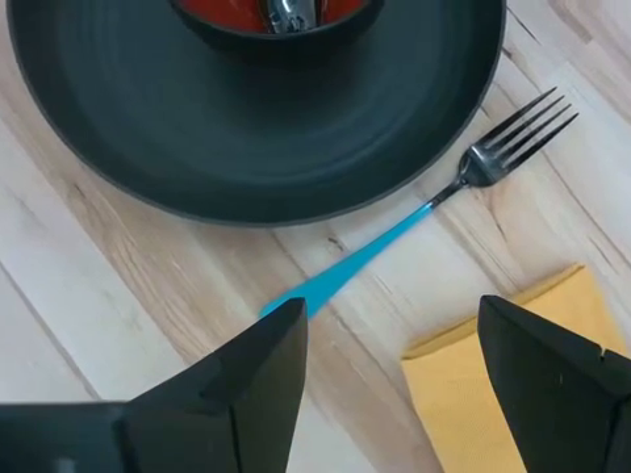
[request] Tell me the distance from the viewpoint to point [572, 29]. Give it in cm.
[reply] roughly 24.8 centimetres
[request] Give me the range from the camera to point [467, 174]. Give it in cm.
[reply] roughly 23.5 centimetres
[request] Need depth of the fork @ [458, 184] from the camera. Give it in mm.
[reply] roughly 235 millimetres
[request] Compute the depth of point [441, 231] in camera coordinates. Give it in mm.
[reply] roughly 234 millimetres
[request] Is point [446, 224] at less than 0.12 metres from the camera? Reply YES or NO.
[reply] NO
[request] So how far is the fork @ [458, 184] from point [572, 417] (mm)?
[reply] roughly 185 millimetres
